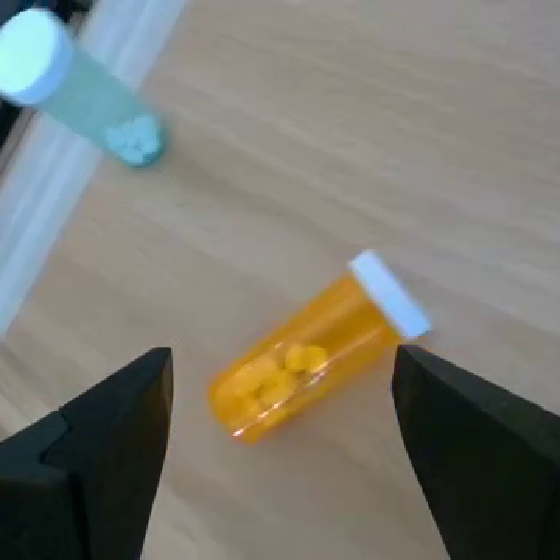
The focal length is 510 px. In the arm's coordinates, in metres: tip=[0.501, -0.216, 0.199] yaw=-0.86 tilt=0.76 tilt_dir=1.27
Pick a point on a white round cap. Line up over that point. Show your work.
White round cap: at (30, 55)
Spot straight below the gripper: (338, 381)
Gap right in the image ~ -0.065 m
Gap up in the image ~ 0.088 m
Image right, in the arm's axes = (cos(yaw), sin(yaw)) = (cos(-0.86), sin(-0.86)) = (0.652, -0.758)
Image up, in the arm's axes = (-sin(yaw), cos(yaw)) = (0.758, 0.652)
Move = gap right * image right + gap up * image up = -0.065 * (0.652, -0.758) + 0.088 * (0.758, 0.652) = (0.024, 0.107) m
Target = tip + move = (0.501, -0.216) + (0.024, 0.107) = (0.525, -0.109) m
Distance to move = sqrt(0.024**2 + 0.107**2) = 0.110 m
Lined up already (within 0.02 m)? 0.110 >= 0.02, so no
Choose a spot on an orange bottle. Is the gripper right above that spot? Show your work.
Orange bottle: at (361, 318)
Spot straight below the gripper: (338, 381)
Gap right in the image ~ 0.008 m
Gap up in the image ~ 0.017 m
Image right, in the arm's axes = (cos(yaw), sin(yaw)) = (cos(-0.86), sin(-0.86)) = (0.652, -0.758)
Image up, in the arm's axes = (-sin(yaw), cos(yaw)) = (0.758, 0.652)
Move = gap right * image right + gap up * image up = 0.008 * (0.652, -0.758) + 0.017 * (0.758, 0.652) = (0.018, 0.005) m
Target = tip + move = (0.501, -0.216) + (0.018, 0.005) = (0.519, -0.211) m
Distance to move = sqrt(0.018**2 + 0.005**2) = 0.019 m
Lined up (within 0.02 m)? 0.019 < 0.02, so yes
